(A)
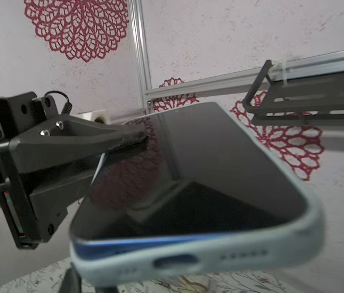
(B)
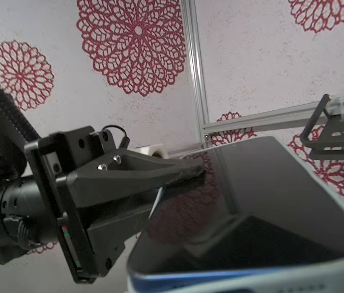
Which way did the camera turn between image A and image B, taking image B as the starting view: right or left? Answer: right
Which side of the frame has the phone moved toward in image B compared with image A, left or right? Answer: right
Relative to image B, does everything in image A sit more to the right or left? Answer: left
